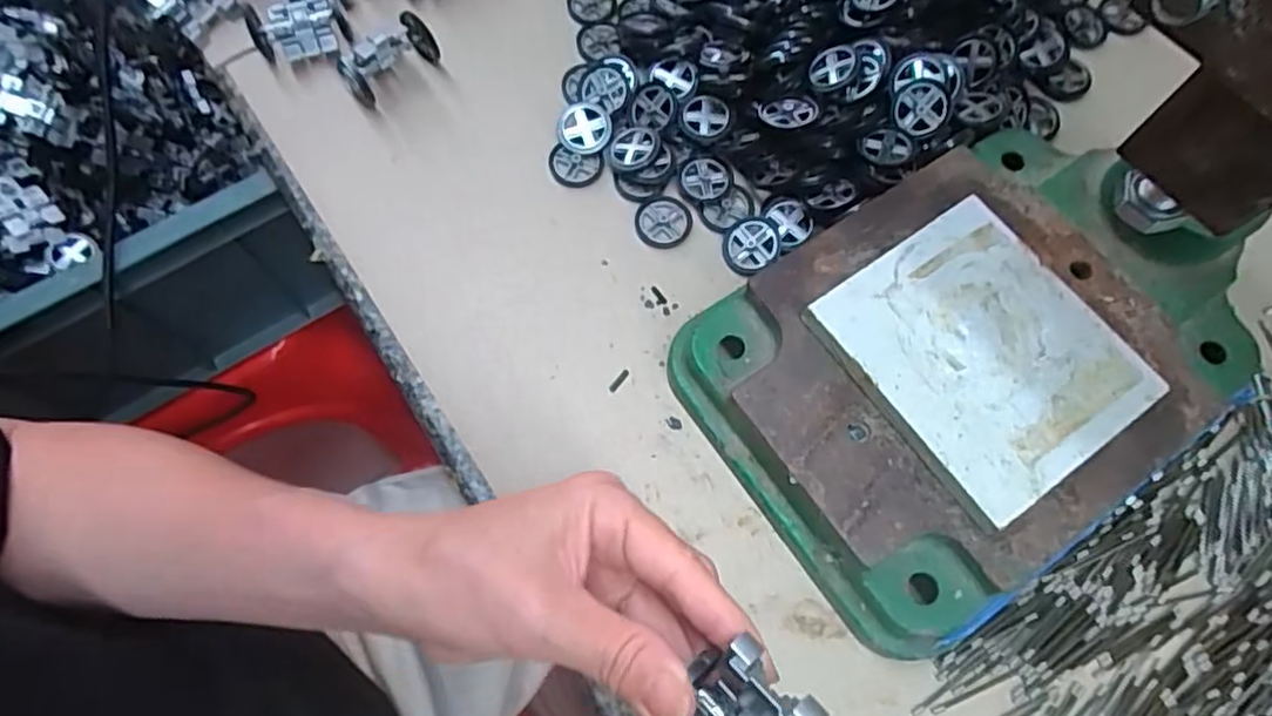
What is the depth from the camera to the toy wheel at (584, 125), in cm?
36.6
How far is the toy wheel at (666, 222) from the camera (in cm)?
35.4
